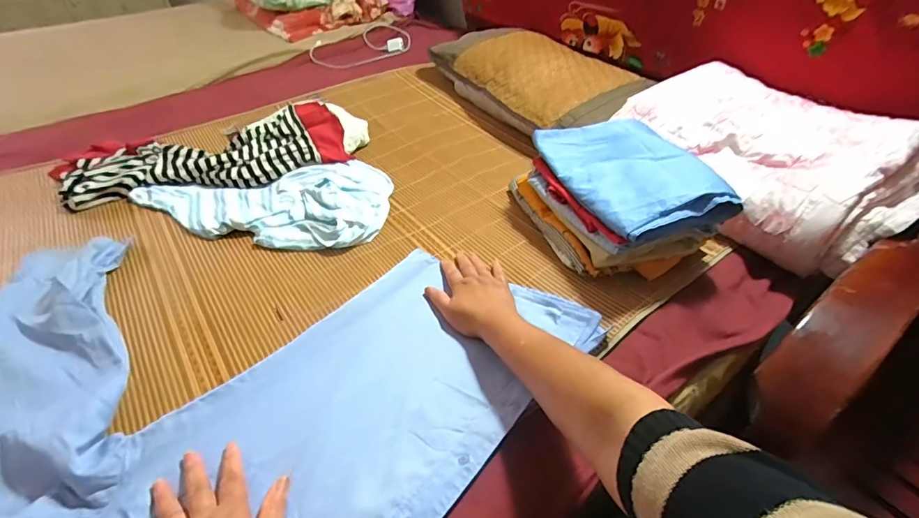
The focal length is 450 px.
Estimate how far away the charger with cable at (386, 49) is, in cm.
142.7
